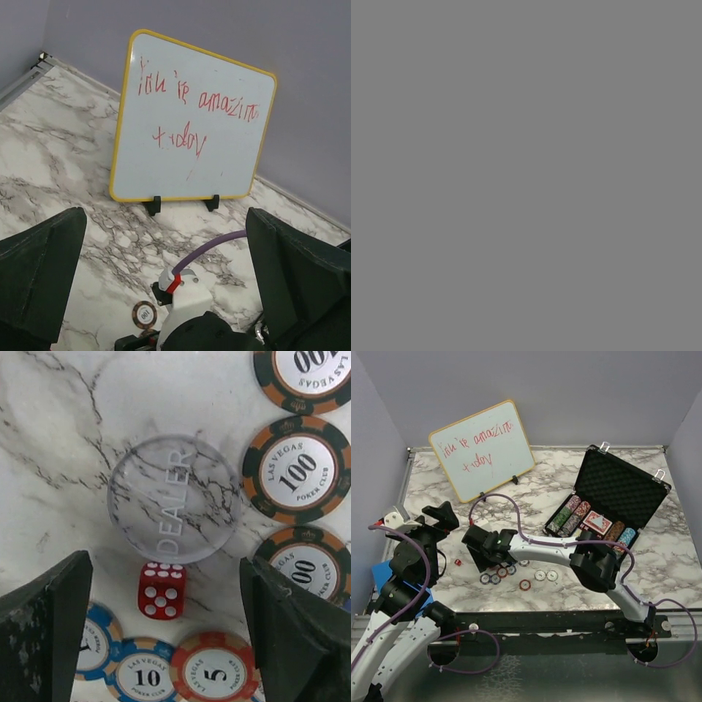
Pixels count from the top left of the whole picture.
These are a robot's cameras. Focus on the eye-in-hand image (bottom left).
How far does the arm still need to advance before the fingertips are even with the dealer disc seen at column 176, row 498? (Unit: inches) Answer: 0.8 in.
